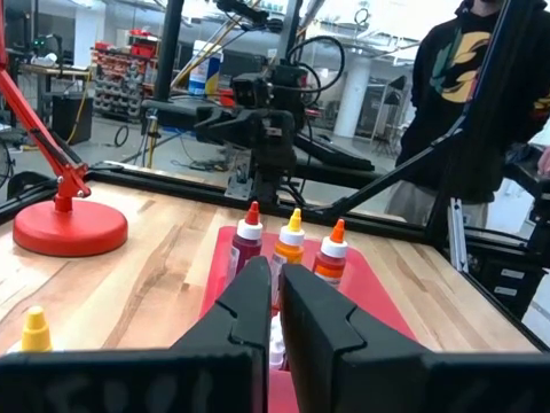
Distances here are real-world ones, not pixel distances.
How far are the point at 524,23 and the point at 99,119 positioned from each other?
4753 mm

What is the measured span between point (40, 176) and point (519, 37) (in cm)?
90.3

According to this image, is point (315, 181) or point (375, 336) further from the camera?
point (315, 181)

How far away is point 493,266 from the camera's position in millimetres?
894

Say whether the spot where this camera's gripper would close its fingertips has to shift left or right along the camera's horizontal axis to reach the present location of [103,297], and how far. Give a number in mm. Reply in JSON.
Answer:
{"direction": "left", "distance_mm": 200}

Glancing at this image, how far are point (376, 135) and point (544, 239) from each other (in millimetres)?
3989

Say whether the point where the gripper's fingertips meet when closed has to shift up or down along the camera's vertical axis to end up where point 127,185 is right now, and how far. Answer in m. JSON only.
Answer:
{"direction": "up", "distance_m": 0.068}

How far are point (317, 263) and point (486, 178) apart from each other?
68.6 centimetres

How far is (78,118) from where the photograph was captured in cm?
372.5

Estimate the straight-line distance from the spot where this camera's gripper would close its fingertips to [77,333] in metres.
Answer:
0.328

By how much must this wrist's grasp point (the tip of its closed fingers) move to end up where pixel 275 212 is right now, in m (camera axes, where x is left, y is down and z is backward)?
(0.002, -0.006, -0.724)

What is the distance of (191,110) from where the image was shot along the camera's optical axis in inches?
45.82

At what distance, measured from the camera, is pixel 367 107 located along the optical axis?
180.03 inches

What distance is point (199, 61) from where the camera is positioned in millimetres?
1477

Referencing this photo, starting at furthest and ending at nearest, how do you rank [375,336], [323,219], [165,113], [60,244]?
[165,113] → [323,219] → [60,244] → [375,336]

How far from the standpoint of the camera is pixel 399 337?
63 mm

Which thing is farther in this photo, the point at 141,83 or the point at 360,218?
the point at 141,83

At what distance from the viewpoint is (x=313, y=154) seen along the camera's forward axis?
1.235 m

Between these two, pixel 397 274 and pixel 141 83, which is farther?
pixel 141 83

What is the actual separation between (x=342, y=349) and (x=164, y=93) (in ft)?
4.268

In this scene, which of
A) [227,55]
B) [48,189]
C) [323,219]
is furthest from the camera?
[227,55]

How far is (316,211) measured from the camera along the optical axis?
0.855 m

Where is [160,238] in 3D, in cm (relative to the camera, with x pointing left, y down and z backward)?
(18.8, 5.2, -59.7)

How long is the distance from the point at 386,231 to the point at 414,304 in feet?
1.001

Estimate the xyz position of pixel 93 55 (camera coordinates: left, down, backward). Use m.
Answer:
(2.107, -1.749, -4.136)

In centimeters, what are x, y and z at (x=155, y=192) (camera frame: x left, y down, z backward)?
(26.8, -3.2, -80.9)

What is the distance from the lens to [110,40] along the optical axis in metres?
4.276
